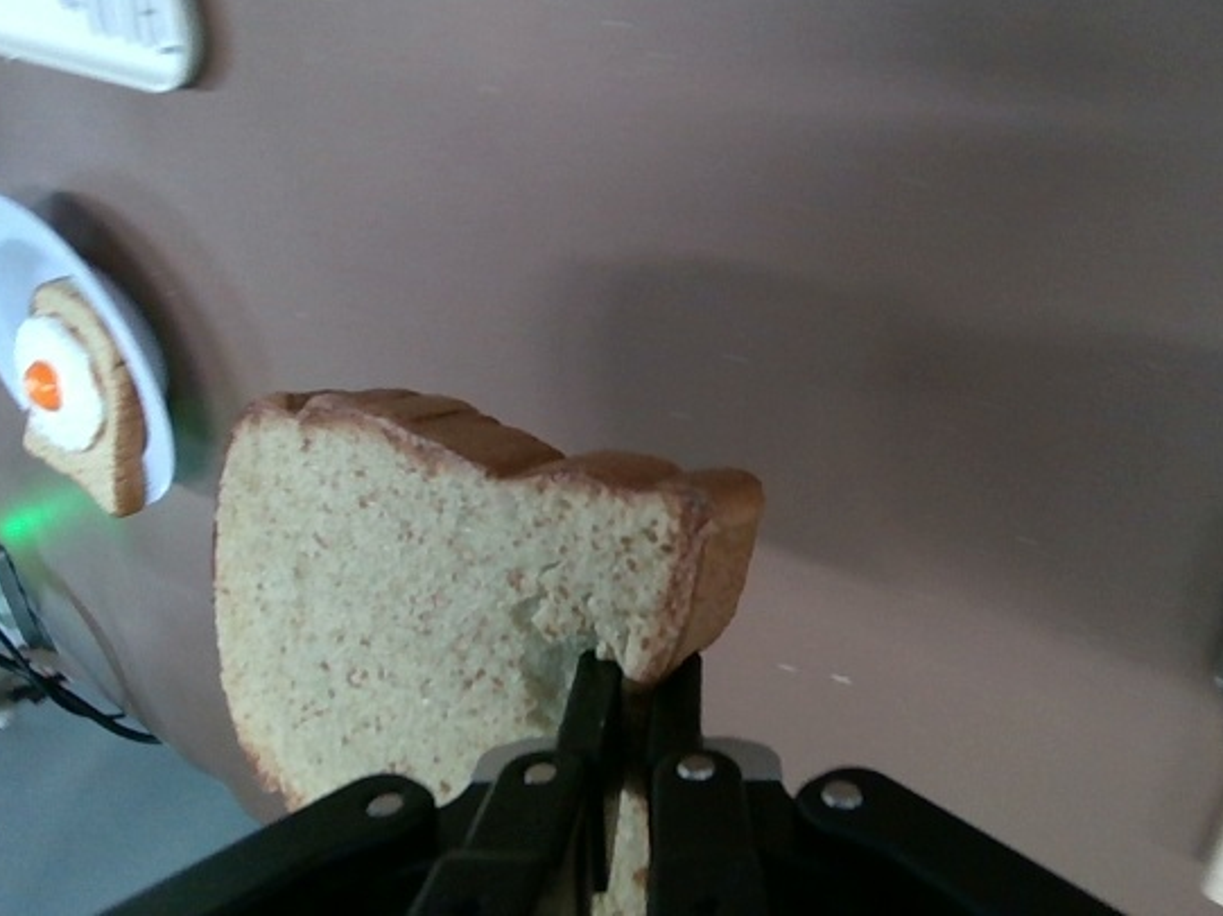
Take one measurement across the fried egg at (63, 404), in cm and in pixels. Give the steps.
Real size ≈ 9.0 cm
Edge pixels: (36, 318), (78, 452)
Size in the image = √((78 - 36)² + (452 - 318)²) = 140 px
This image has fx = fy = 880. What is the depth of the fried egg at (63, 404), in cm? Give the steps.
Distance = focal length × real size / size in the image = 880 × 9.0 / 140 = 56.6 cm
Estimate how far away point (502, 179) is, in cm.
34.3
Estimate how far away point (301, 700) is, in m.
0.19
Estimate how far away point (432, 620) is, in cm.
16.7
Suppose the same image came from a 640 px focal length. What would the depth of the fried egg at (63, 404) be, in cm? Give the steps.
Distance = focal length × real size / size in the image = 640 × 9.0 / 140 = 41.1 cm
